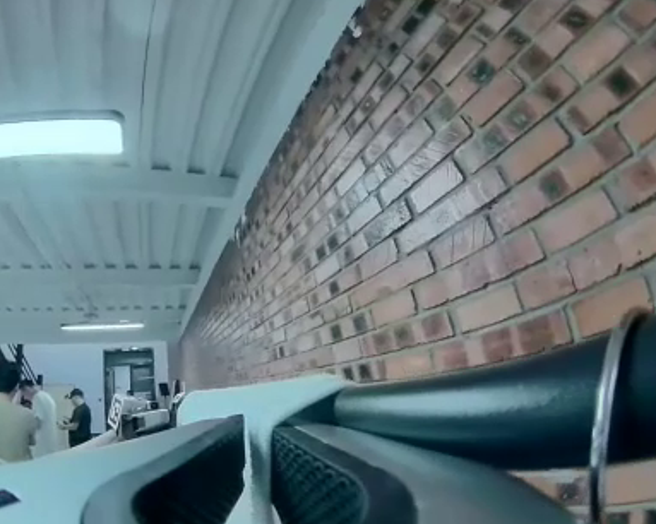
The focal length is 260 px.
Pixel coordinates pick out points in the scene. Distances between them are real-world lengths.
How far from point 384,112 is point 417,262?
1.198ft

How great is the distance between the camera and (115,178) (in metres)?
1.21

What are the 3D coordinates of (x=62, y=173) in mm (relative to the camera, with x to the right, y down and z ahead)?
(-1519, -599, 1001)

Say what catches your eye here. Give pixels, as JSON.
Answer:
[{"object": "rail", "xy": [550, 398]}]

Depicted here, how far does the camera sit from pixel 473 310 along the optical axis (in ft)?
1.45

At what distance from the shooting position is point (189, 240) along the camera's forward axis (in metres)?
2.17

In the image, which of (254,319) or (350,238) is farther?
(254,319)

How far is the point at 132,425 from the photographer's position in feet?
1.01

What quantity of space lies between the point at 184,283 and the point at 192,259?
0.35m

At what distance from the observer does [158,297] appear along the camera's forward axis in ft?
9.91

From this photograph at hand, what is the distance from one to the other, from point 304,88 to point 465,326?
92.5 centimetres

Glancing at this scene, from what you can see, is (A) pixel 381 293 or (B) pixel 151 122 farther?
(B) pixel 151 122

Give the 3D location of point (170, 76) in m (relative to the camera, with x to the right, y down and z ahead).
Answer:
(-0.677, -0.922, 0.955)

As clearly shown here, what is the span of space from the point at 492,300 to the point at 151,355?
18.588ft

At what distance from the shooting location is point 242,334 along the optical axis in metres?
1.32

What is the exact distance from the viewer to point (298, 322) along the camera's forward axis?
876mm

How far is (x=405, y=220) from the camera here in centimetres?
56.8

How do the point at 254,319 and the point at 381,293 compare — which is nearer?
the point at 381,293
